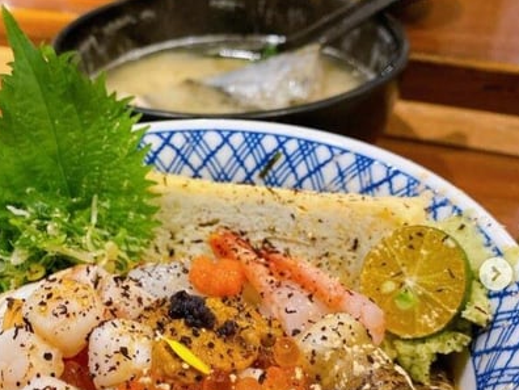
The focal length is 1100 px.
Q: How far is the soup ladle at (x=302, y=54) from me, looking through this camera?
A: about 41.3 cm
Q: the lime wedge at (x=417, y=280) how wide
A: about 3.0 cm
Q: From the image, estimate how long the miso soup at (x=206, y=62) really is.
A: about 10.4 cm
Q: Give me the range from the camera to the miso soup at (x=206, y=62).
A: about 44.8 cm
